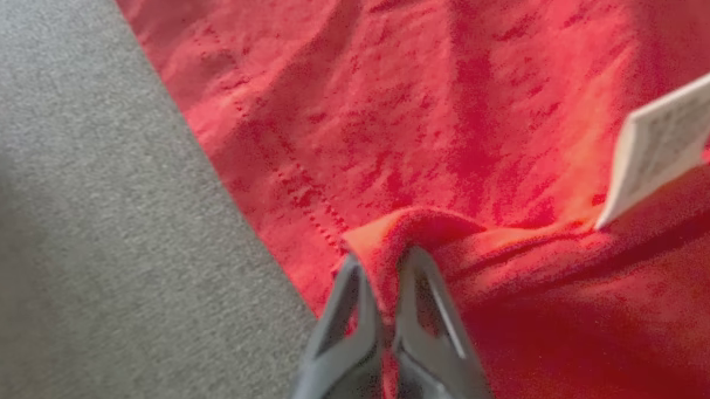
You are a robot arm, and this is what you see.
How far does the camera sit from the spot at pixel x=525, y=213? It's about 5.0 in away.
Do you think the spot at pixel x=307, y=274 or the spot at pixel x=412, y=211 is closer to the camera? That's the spot at pixel x=412, y=211.
Say the depth of the spot at pixel x=294, y=107. I'd estimate 5.6 in.
In this photo, does the spot at pixel x=145, y=247 lie less than 2 in from the point the shot was taken from? (Y/N) N
What's the z-distance of the spot at pixel x=267, y=267 from the camera? I'd say 5.2 in.
Where along the depth axis is the spot at pixel x=212, y=346, counting from the camera? The spot at pixel x=212, y=346 sits about 5.0 in away.
Give me the direct distance from the spot at pixel x=294, y=107 to the spot at pixel x=307, y=274. Approximately 1.7 in.
